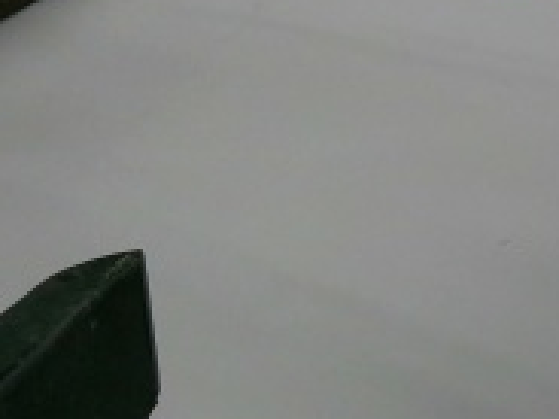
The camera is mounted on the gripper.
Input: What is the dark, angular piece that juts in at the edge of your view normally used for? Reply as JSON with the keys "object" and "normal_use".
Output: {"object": "gripper finger", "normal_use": "grasping and holding objects"}
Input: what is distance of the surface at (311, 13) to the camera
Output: 42.3cm
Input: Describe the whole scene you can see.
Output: A plain, pale grey-white surface fills most of the view, with faint soft streaks across it. A dark green-black angular piece, which looks like part of the gripper, juts in at the lower left. A small bit of something dark shows in the upper left corner.
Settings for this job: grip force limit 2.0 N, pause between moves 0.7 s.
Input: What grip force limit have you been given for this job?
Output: The grip force limit is 2.0 N.
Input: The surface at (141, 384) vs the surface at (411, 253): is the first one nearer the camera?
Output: Yes
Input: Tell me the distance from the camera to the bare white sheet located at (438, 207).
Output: 27.1cm
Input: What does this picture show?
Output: It shows a mostly empty, pale greyish surface with a dark, angular gripper finger poking in at the lower left.
